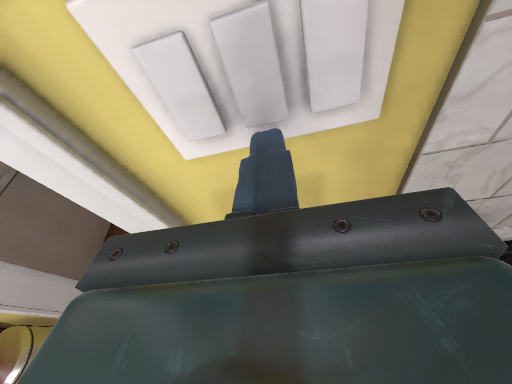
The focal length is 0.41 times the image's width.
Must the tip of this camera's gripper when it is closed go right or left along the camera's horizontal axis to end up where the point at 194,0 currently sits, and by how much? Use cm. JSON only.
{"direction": "left", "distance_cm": 3.8}

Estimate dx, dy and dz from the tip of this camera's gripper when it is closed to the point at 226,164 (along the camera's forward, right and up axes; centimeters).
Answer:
(6.3, -3.7, -0.6)

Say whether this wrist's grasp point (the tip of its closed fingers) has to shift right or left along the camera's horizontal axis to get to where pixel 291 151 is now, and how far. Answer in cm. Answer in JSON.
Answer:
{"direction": "right", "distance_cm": 2.3}

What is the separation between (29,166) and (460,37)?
1.035 ft

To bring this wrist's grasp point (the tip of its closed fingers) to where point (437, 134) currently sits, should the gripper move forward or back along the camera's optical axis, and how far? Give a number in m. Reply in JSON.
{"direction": "forward", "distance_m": 0.026}

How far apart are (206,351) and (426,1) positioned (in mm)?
175

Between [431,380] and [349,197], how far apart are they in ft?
0.81

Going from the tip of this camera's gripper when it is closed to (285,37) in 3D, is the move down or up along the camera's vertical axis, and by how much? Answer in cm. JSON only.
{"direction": "up", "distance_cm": 5.1}

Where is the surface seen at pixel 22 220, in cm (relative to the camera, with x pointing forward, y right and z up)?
(137.6, -144.7, -17.7)

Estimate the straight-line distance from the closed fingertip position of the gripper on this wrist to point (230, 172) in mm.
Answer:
81

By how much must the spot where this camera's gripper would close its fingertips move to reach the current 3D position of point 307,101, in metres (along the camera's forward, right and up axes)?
(0.003, 0.026, 0.029)

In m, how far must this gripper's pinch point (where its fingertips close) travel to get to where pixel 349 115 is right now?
0.07

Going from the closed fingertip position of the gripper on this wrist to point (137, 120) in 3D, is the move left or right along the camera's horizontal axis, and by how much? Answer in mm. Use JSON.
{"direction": "left", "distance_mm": 99}

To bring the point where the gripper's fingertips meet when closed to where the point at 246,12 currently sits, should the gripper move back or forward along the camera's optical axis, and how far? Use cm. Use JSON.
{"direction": "back", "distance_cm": 4.1}

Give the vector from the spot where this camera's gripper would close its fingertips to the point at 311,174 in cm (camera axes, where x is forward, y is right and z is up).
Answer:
(7.7, 4.8, -1.5)

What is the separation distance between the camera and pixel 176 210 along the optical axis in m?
0.28

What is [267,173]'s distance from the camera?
107 mm

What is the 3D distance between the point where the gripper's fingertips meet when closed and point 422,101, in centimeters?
11.7

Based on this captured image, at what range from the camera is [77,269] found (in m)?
1.64

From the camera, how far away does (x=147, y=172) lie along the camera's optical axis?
0.22m
